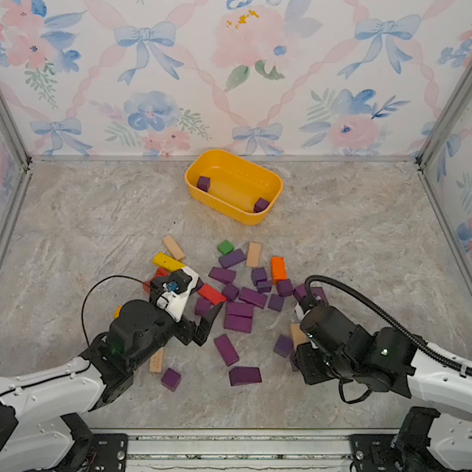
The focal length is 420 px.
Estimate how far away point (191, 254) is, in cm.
103.3
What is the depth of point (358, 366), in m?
0.613
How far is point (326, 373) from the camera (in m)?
0.711
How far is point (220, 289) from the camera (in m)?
0.966
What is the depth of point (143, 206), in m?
1.125
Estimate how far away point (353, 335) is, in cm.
63.2
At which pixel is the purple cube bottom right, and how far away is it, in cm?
(284, 345), 86.6 cm
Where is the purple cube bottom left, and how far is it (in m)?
(171, 378), 0.825 m
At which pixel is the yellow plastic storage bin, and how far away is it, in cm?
(237, 182), 116.6 cm
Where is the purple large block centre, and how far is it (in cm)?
(237, 317), 92.7 cm
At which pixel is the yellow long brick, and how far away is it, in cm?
(168, 262), 100.2 cm
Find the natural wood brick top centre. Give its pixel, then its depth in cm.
(253, 254), 102.4 cm
